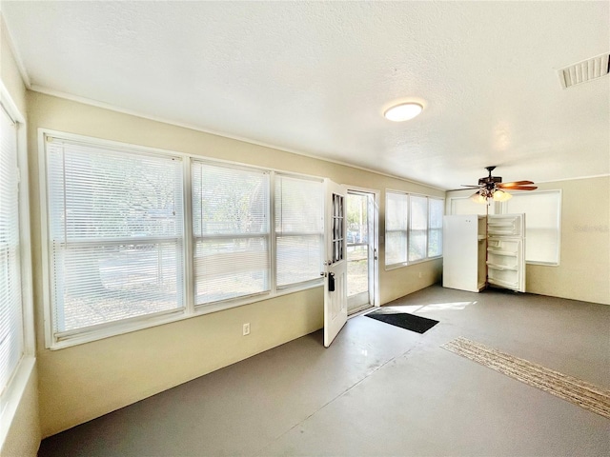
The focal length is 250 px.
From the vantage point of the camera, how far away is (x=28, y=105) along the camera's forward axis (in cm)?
160

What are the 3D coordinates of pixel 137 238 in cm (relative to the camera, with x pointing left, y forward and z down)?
(133, 198, 8)

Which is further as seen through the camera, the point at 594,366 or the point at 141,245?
the point at 594,366

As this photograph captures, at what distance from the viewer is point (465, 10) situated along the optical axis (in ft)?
3.31

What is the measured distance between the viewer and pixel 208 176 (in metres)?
2.37

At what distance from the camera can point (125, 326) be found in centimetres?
196

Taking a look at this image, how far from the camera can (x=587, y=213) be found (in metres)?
4.52

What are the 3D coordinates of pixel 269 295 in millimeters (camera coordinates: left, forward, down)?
(406, 2838, 763)

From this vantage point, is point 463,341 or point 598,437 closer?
point 598,437

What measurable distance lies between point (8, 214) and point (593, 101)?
3.70 meters

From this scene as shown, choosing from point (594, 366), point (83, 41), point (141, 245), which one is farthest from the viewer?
point (594, 366)

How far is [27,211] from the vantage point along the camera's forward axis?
1542 mm

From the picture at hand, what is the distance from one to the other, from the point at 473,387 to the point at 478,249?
158 inches

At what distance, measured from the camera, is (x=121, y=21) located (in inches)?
42.4

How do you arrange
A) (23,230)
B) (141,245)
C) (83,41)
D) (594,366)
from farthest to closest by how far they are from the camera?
(594,366), (141,245), (23,230), (83,41)

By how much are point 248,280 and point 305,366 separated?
1.05 metres

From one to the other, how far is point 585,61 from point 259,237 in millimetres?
2632

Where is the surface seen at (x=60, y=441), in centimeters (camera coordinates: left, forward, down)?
(162, 166, 142)

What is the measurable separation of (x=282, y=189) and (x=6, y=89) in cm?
212

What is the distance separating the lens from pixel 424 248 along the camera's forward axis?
5.62 metres

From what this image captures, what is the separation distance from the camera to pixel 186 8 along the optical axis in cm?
100

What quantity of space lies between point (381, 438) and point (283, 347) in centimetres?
145
